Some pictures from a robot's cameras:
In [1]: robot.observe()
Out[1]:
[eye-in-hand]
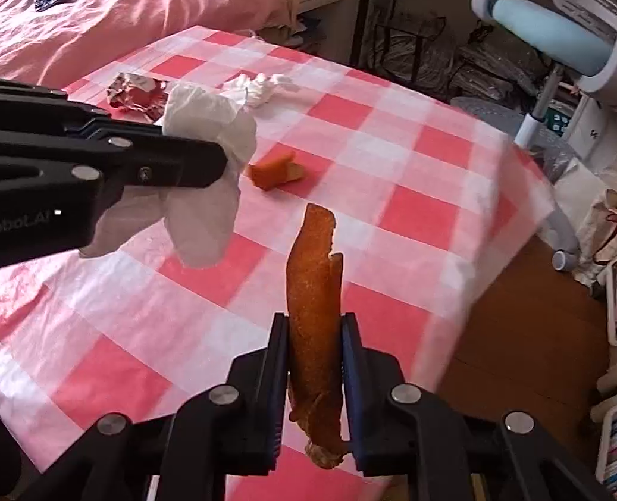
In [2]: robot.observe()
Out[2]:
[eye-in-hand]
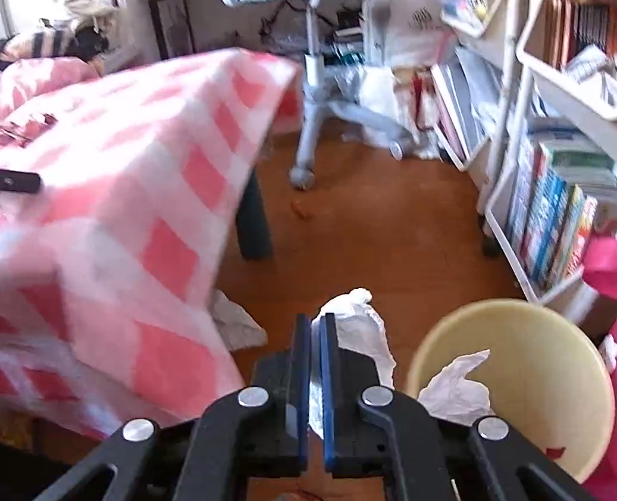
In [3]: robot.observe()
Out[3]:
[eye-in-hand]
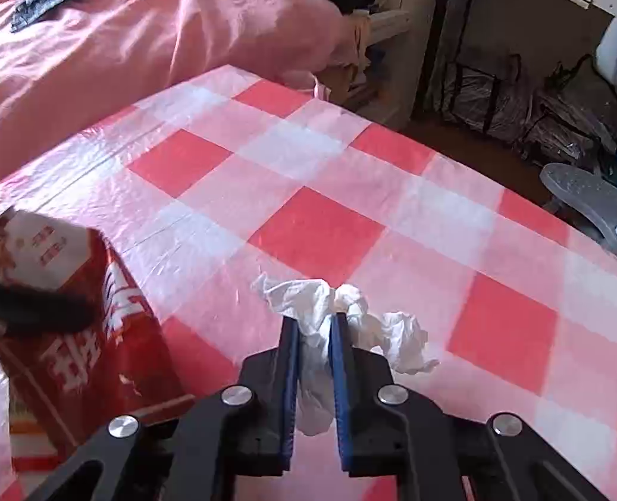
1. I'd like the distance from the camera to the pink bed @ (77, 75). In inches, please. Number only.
10.2
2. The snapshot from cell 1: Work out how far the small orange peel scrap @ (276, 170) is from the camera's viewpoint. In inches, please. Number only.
10.9
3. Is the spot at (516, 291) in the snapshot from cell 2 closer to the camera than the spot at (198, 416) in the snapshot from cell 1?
no
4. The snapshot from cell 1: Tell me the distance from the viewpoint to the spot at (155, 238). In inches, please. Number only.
9.6
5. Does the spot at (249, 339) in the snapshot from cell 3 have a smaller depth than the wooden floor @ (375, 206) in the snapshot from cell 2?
yes
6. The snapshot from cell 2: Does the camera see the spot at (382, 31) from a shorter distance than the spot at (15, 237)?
no
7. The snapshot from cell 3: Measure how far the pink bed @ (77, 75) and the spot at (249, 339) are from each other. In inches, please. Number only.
11.4
